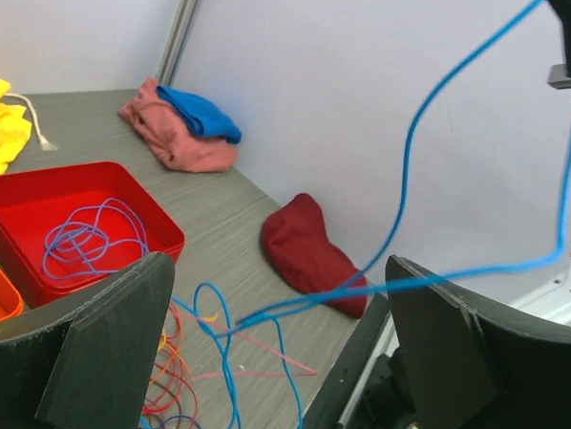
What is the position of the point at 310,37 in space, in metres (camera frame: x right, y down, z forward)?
(0.048, -0.333, 0.709)

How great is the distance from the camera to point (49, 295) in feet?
1.220

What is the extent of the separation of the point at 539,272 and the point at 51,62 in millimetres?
943

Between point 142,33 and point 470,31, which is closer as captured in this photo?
point 470,31

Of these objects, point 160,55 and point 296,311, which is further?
point 160,55

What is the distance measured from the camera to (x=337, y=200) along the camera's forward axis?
77.7 centimetres

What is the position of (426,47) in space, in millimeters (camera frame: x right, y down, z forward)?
(234, -278, 621)

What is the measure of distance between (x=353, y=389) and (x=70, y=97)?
0.721 metres

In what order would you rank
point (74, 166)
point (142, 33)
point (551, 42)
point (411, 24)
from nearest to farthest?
point (74, 166) < point (551, 42) < point (411, 24) < point (142, 33)

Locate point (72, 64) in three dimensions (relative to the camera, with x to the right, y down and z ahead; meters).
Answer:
(-0.398, -0.279, 0.698)

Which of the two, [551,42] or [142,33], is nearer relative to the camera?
[551,42]

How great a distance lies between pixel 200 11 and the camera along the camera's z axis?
31.59 inches

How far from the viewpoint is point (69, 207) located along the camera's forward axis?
0.522m

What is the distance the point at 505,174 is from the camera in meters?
0.619

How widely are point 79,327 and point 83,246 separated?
1.540ft

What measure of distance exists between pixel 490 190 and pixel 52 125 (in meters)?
0.754

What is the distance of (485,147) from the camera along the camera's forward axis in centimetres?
62.2

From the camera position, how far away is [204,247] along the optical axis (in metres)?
0.595

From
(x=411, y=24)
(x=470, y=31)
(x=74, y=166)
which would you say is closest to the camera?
(x=74, y=166)

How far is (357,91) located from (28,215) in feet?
1.845

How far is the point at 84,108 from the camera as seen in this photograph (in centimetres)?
71.4

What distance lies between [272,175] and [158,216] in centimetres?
35.0

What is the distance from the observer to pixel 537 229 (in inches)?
24.46
